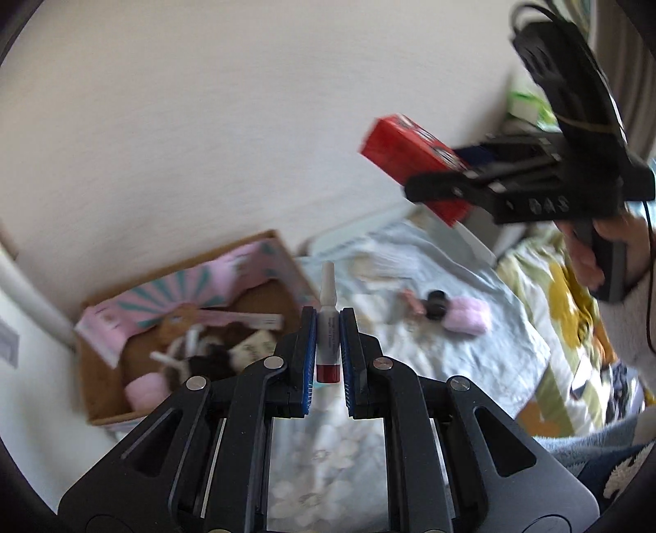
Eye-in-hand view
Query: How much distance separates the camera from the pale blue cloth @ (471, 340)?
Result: Around 361 millimeters
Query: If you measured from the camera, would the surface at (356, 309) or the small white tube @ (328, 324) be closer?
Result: The small white tube @ (328, 324)
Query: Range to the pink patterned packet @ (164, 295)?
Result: Around 303 millimeters
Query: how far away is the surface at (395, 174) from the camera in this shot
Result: Around 177 millimeters
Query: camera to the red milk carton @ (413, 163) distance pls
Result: Around 164 millimeters
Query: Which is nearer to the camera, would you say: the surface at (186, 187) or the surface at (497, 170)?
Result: The surface at (497, 170)
